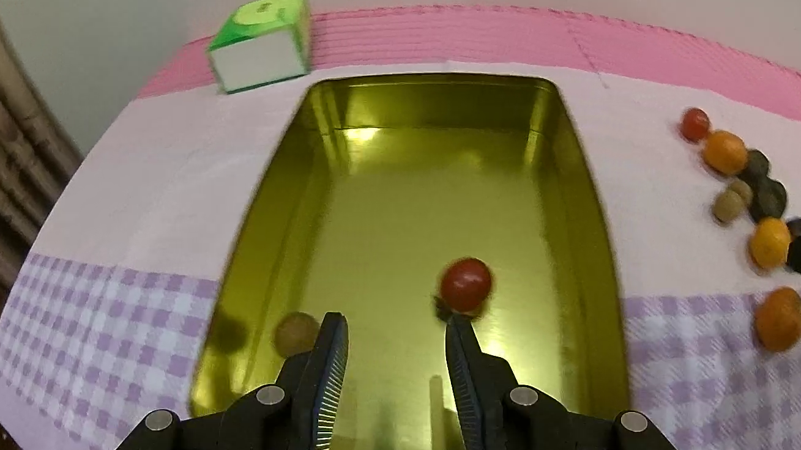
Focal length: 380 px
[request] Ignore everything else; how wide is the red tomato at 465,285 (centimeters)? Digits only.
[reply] 2
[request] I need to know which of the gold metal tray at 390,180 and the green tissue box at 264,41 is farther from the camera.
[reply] green tissue box
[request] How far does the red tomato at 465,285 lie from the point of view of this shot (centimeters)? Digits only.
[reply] 17
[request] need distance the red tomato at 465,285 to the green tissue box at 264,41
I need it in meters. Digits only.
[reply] 0.30
